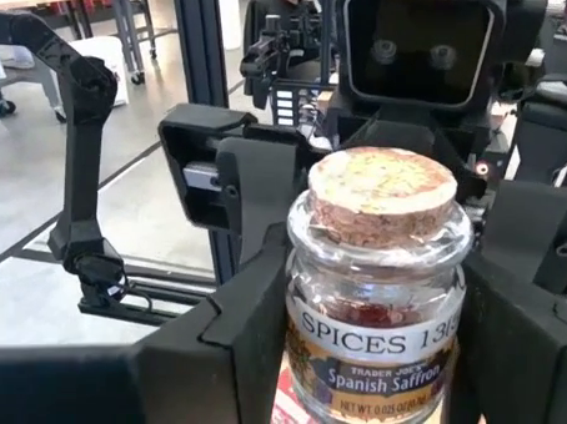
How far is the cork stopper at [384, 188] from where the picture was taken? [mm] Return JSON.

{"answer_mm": 80}

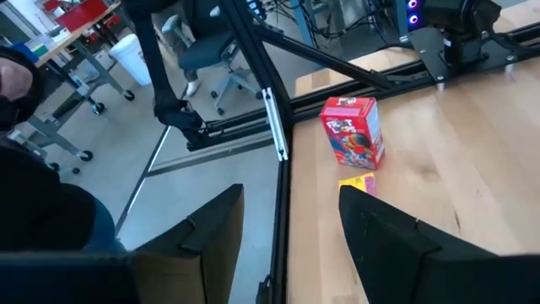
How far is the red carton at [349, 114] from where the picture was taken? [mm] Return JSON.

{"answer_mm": 392}

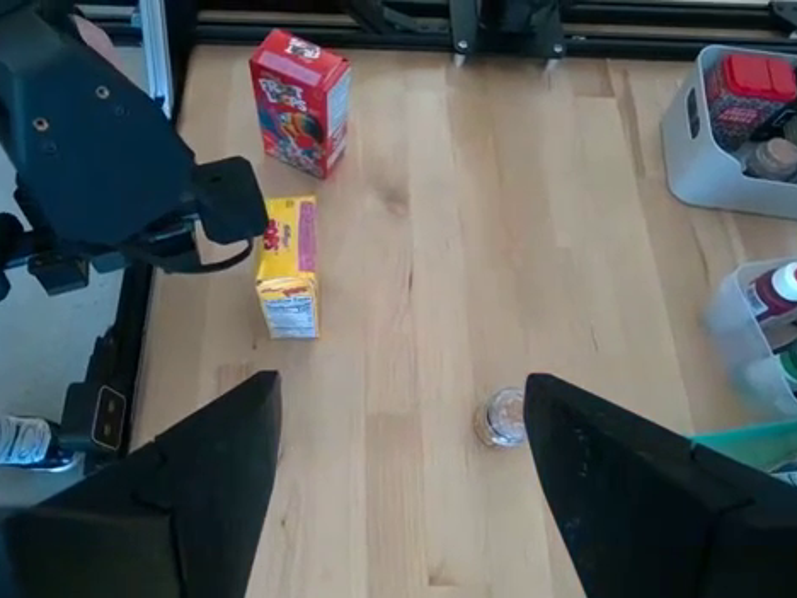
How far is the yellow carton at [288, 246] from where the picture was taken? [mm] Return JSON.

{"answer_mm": 379}

